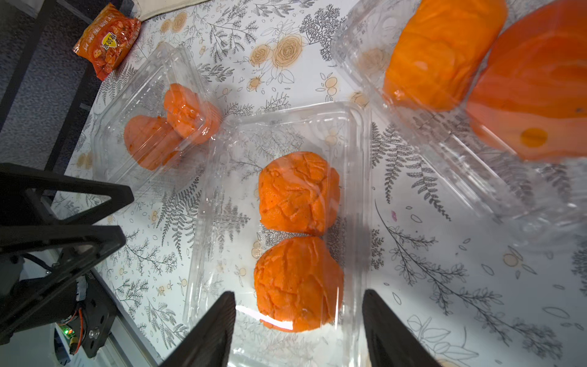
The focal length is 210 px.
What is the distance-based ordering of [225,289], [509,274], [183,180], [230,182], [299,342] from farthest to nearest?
[183,180] > [230,182] > [225,289] > [299,342] > [509,274]

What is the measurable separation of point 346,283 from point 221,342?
0.396 ft

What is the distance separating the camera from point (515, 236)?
13.8 centimetres

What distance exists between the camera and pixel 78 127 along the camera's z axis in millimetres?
489

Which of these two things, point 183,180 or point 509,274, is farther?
point 183,180

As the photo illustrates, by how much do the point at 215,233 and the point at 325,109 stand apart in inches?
7.12

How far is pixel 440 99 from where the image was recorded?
139mm

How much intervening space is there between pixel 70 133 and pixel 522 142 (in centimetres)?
75.7

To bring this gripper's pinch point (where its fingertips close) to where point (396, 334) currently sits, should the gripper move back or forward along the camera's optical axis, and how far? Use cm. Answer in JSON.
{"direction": "back", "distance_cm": 2.6}

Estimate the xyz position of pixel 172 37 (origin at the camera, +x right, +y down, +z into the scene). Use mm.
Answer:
(-220, -245, 366)

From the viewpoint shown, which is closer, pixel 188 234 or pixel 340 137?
pixel 340 137

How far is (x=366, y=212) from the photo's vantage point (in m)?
0.18

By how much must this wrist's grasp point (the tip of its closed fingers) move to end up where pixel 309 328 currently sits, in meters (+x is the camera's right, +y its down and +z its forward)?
(0.008, 0.036, 0.039)

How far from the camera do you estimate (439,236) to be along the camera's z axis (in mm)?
155

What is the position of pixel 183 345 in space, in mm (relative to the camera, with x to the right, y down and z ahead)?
(-35, 47, 65)

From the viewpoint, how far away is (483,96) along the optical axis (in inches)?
4.75

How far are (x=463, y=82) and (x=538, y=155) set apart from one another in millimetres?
57

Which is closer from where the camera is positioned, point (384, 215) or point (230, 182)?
point (384, 215)

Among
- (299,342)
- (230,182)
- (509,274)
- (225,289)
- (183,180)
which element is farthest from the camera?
(183,180)

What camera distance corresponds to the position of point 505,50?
0.11 metres

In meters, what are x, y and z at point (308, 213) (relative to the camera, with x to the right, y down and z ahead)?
(0.010, 0.020, 0.157)

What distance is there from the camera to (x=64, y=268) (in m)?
0.12

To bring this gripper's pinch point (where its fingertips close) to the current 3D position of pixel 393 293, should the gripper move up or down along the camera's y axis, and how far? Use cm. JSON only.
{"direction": "down", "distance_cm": 2.8}

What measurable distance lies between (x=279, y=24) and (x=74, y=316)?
48.7cm

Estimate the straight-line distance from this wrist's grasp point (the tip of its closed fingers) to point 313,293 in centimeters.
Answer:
4.5

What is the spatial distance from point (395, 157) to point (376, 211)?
1.83 inches

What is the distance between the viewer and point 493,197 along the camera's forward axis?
0.480 feet
